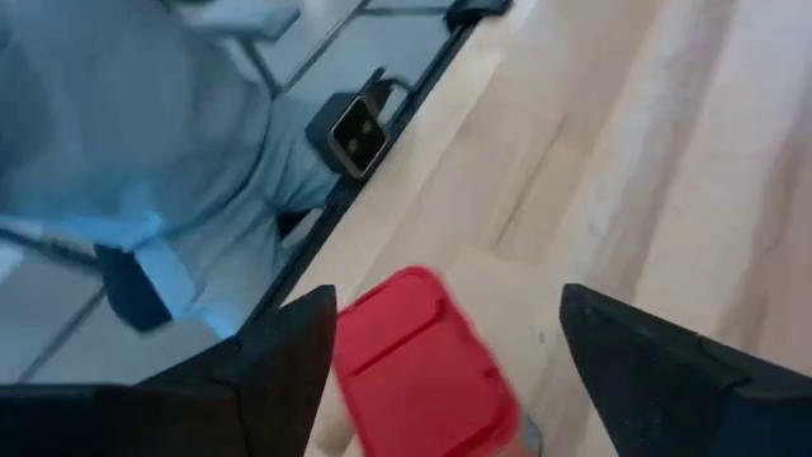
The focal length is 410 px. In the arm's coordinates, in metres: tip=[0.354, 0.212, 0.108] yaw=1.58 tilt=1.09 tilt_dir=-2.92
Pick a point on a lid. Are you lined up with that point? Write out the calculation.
Lid: at (426, 392)
Spot straight below the gripper: (468, 336)
Gap right in the image ≈ -0.014 m
Gap up in the image ≈ -0.015 m
Image right, in the arm's axes = (cos(yaw), sin(yaw)) = (cos(1.58), sin(1.58)) = (-0.009, 1.000)
Image up, in the arm's axes = (-sin(yaw), cos(yaw)) = (-1.000, -0.009)
Move = gap right * image right + gap up * image up = -0.014 * (-0.009, 1.000) + (-0.015) * (-1.000, -0.009) = (0.015, -0.014) m
Goal = tip + move = (0.354, 0.212) + (0.015, -0.014) = (0.369, 0.198) m
Length of the move = sqrt(0.015^2 + (-0.014)^2) = 0.021 m
Lined up (within 0.02 m)? 0.021 >= 0.02, so no
